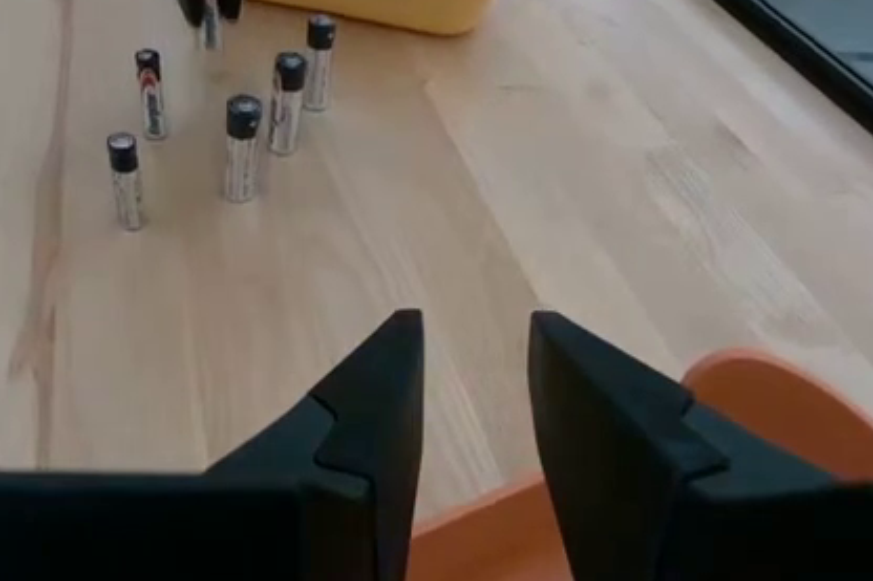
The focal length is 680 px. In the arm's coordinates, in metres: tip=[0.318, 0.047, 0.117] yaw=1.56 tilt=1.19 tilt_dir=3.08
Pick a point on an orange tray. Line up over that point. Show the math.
Orange tray: at (800, 433)
Where the gripper would land: (426, 524)
Gap right in the picture ≈ 0.100 m
Gap up in the picture ≈ 0.026 m
Picture right, in the arm's axes = (cos(yaw), sin(yaw)) = (cos(1.56), sin(1.56)) = (0.011, 1.000)
Picture up, in the arm's axes = (-sin(yaw), cos(yaw)) = (-1.000, 0.011)
Move = gap right × picture right + gap up × picture up = 0.100 × (0.011, 1.000) + 0.026 × (-1.000, 0.011) = (-0.025, 0.100) m
New position = tip + move = (0.318, 0.047) + (-0.025, 0.100) = (0.293, 0.147) m
Distance to move = √((-0.025)² + 0.100²) = 0.103 m
Lined up before the move (within 0.02 m)? 0.103 ≥ 0.02, so no
